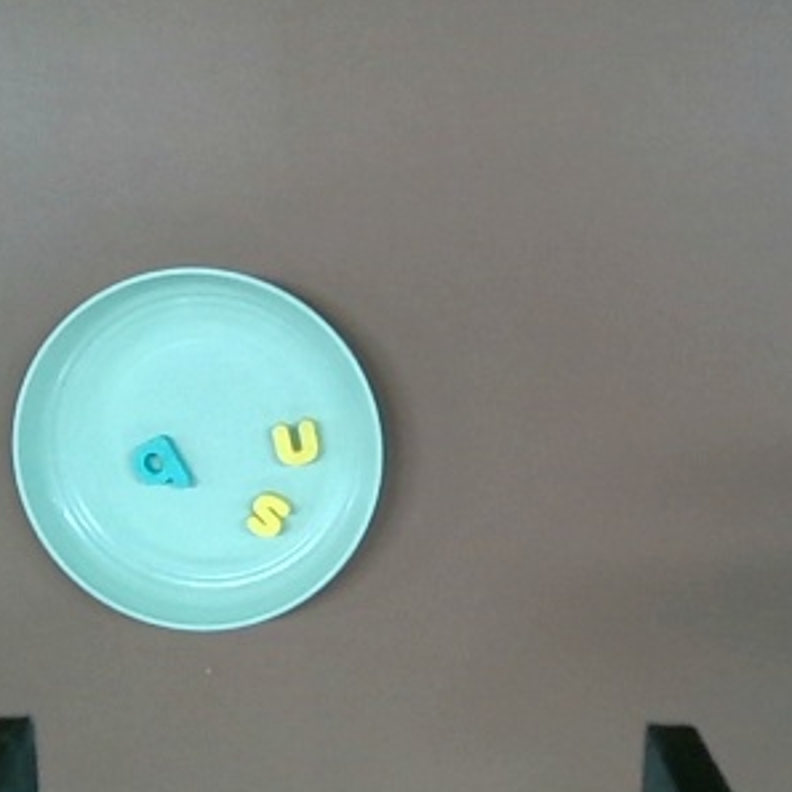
1. In the real world, how wide is the round pale mint-green plate near (206, 361), in centimeters? Tell me briefly.
19.8cm, roughly.
2. What's the distance to the round pale mint-green plate near (206, 361) from the camera position, in centimeters? Tell me briefly.
About 56.4cm from the camera.
